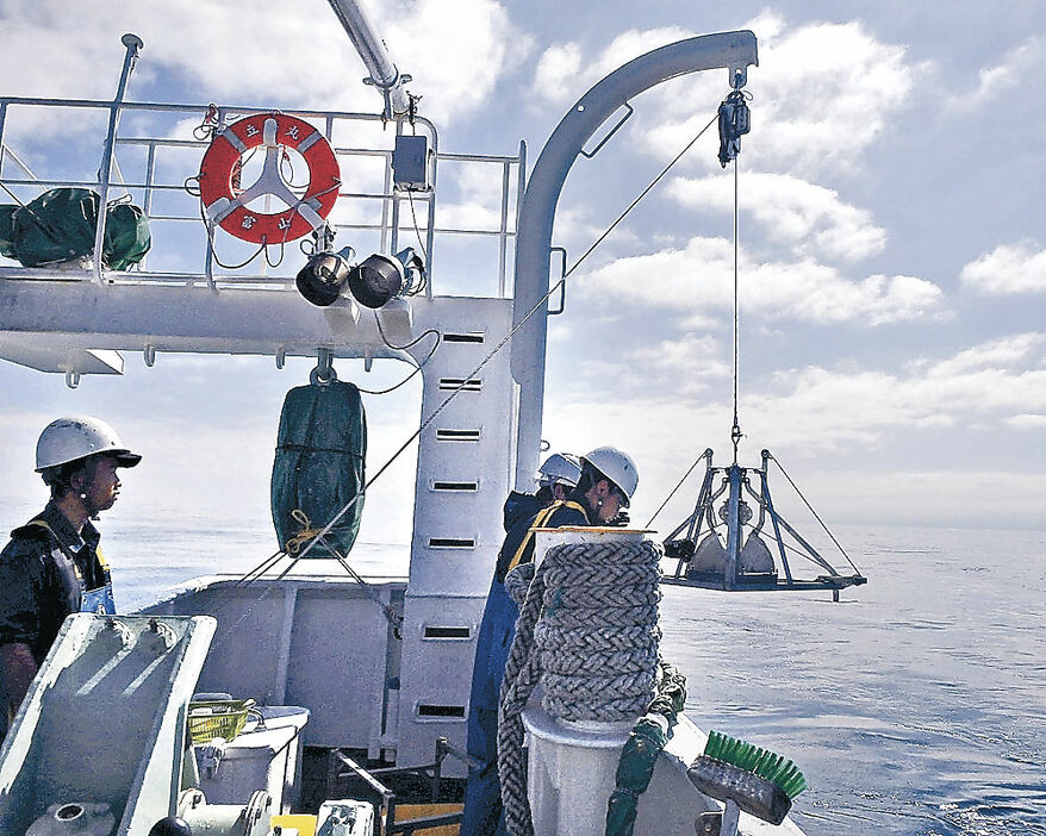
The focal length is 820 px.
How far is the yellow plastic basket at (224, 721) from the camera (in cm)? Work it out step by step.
Edges: (187, 720), (248, 720)
Physical size across the line of sight ≈ 26.0 cm
Size in the image = 248 - 187 = 61 px
Depth = focal length × physical size / size in the image = 820 × 26.0 / 61 = 349.5 cm
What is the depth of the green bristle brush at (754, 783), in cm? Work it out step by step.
Edges: (689, 778), (805, 779)
Physical size across the line of sight ≈ 23.4 cm
Size in the image = √((805 - 689)² + (779 - 778)²) = 116 px
Depth = focal length × physical size / size in the image = 820 × 23.4 / 116 = 165.4 cm
